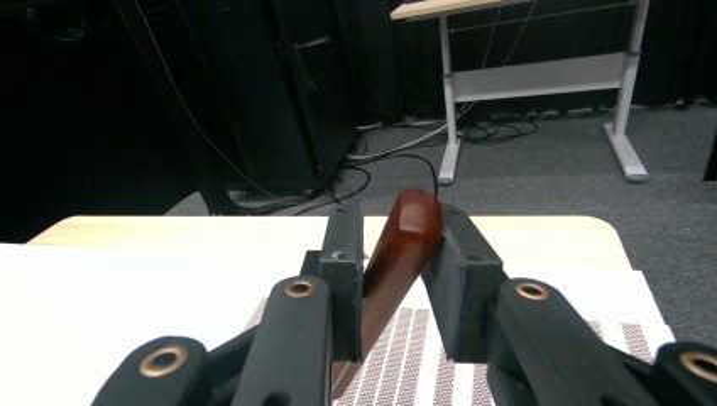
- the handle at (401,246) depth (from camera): 0.09 m
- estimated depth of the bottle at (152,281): not visible
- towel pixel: not in view
